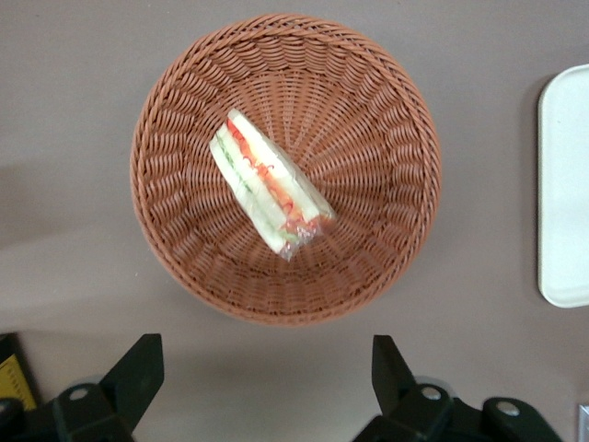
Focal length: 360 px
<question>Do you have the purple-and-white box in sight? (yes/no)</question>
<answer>No.</answer>
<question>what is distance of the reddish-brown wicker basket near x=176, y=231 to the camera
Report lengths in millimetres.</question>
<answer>370 millimeters.</answer>
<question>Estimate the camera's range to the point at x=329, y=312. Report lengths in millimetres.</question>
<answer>371 millimeters.</answer>
